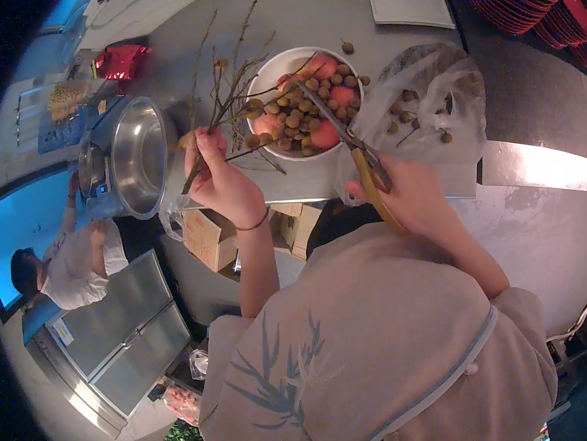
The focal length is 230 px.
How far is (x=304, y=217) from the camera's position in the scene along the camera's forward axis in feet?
3.85

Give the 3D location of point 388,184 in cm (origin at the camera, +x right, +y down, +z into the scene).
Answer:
(10.2, -4.0, 23.0)

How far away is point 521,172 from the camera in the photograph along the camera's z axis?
0.34 m

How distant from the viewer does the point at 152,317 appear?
1693mm

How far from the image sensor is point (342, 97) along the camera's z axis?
1.233 ft

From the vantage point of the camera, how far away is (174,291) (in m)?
2.10

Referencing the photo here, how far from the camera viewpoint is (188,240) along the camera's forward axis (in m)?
1.27

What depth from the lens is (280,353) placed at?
0.19 m

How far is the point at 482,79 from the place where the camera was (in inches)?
11.40

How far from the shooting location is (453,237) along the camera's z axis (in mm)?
215

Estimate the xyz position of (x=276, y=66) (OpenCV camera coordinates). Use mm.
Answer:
(-46, -318, 390)

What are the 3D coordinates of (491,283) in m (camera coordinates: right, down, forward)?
(0.254, 0.084, 0.201)
